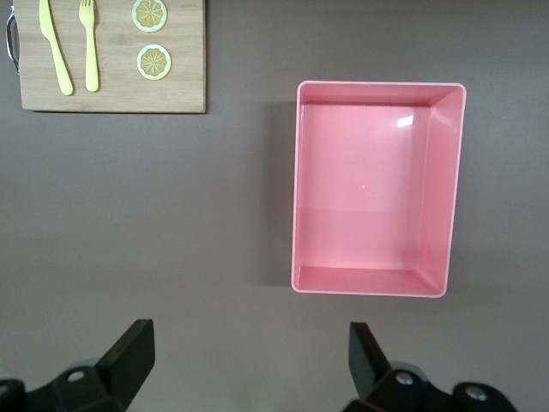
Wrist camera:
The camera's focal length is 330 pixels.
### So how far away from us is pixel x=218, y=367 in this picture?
around 0.658 m

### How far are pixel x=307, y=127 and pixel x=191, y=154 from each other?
around 0.213 m

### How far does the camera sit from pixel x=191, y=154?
around 0.601 m

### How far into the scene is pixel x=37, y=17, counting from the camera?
around 0.572 m

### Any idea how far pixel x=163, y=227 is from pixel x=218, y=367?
around 0.299 m

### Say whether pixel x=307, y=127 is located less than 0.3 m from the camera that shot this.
no

